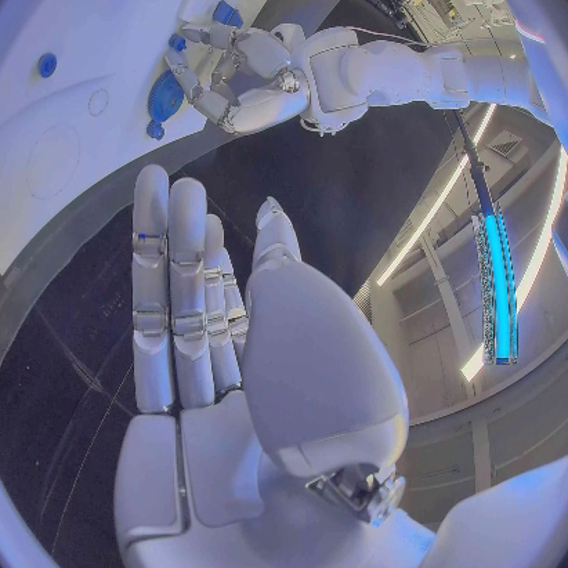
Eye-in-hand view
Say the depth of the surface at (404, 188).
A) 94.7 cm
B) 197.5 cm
A) 94.7 cm
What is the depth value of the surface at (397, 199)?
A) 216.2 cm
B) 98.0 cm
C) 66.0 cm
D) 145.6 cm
B) 98.0 cm
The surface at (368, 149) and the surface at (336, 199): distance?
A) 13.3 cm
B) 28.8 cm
B) 28.8 cm
